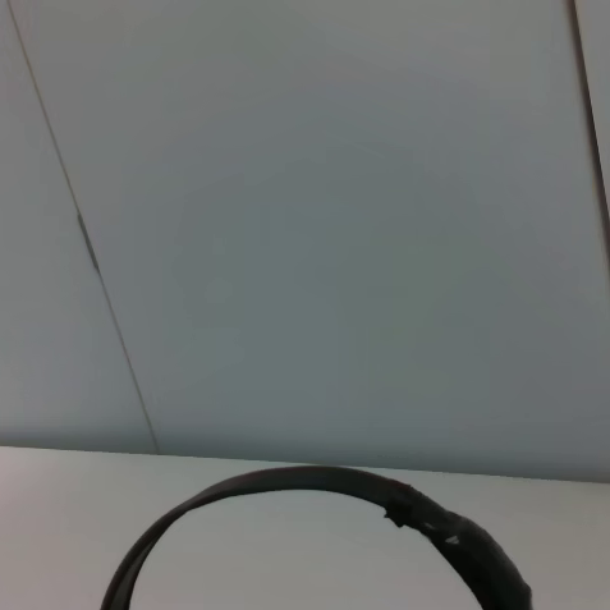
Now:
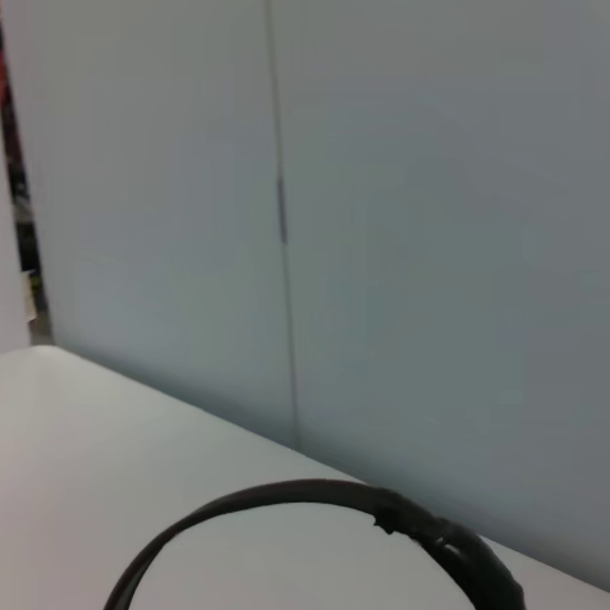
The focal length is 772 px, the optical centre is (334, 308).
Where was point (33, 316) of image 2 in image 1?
out of view
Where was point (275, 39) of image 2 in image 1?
[37, 95]
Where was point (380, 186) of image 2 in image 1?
[162, 198]
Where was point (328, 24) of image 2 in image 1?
[79, 73]
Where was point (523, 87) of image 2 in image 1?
[246, 89]
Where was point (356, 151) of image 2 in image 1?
[133, 175]
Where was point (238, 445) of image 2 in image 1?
[103, 466]
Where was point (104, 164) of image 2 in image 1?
out of view
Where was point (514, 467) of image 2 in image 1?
[333, 401]
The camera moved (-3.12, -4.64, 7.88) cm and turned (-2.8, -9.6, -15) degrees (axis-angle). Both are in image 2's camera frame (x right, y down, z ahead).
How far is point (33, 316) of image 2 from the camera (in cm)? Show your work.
Match in image 1: out of view, so can't triangulate
Depth by eye ≈ 85.6 cm
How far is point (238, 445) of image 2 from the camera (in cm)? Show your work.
Match in image 1: (103, 466)
Lens distortion: small
Corrected for the turn = (103, 466) rotated by (2.8, 9.6, 15) degrees = (212, 377)
Shift in y = 377 − 445 = -68 px
Pixels from centre = 377 − 308 = 69 px
Depth = (focal length × move down − pixels from centre × move ahead) ÷ shift = (772 × (-4.64) − 69 × 7.88) ÷ (-68) = (-3582.08 − 543.72) ÷ (-68) = -4125.8 ÷ (-68) = 60.7 cm
